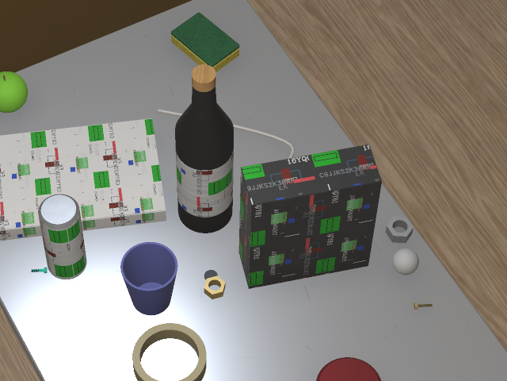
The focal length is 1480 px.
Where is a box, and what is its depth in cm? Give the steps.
Position in the image: (307, 215)
Edge pixels: (239, 229), (378, 203)
Size in the image = √((378 − 239)² + (229 − 203)²) = 141 px
Actual size ≈ 18.8 cm
Depth = focal length × actual size / size in the image = 1480 × 18.8 / 141 = 197.3 cm
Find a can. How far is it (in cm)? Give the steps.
Position in the image: (62, 236)
Edge pixels: (43, 239), (82, 234)
Size in the image = √((82 − 43)² + (239 − 234)²) = 39 px
Actual size ≈ 5.1 cm
Depth = focal length × actual size / size in the image = 1480 × 5.1 / 39 = 193.5 cm
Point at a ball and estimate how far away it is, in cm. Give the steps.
Position in the image: (405, 261)
Edge pixels: (392, 261), (418, 261)
Size in the image = 418 − 392 = 26 px
Actual size ≈ 3.5 cm
Depth = focal length × actual size / size in the image = 1480 × 3.5 / 26 = 199.2 cm
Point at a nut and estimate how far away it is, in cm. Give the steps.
Position in the image: (402, 224)
Edge pixels: (386, 228), (412, 230)
Size in the image = √((412 − 386)² + (230 − 228)²) = 26 px
Actual size ≈ 3.6 cm
Depth = focal length × actual size / size in the image = 1480 × 3.6 / 26 = 204.9 cm
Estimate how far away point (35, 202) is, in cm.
203.1
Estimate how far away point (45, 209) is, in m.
1.90
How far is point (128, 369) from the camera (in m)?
1.92
